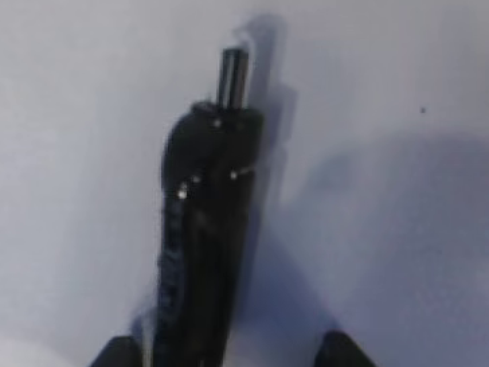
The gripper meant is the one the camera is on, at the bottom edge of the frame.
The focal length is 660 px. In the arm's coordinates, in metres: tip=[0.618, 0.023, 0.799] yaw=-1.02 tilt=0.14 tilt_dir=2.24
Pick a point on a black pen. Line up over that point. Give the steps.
Black pen: at (214, 144)
Spot straight below the gripper: (223, 355)
Offset right in the picture ≈ -0.001 m
Offset up in the picture ≈ 0.042 m
Picture right, in the arm's axes = (cos(yaw), sin(yaw)) = (cos(-1.02), sin(-1.02)) = (0.523, -0.852)
Picture up, in the arm's axes = (-sin(yaw), cos(yaw)) = (0.852, 0.523)
Move = offset right × picture right + offset up × picture up = -0.001 × (0.523, -0.852) + 0.042 × (0.852, 0.523) = (0.035, 0.023) m
New position = tip + move = (0.618, 0.023) + (0.035, 0.023) = (0.653, 0.046) m
Distance to move = √(0.035² + 0.023²) = 0.042 m
Lined up already (within 0.02 m)? 0.042 ≥ 0.02, so no
